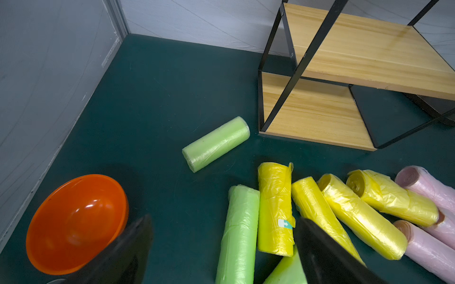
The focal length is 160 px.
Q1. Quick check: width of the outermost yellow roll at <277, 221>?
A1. Around 51 millimeters

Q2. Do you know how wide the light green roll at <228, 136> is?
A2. Around 47 millimeters

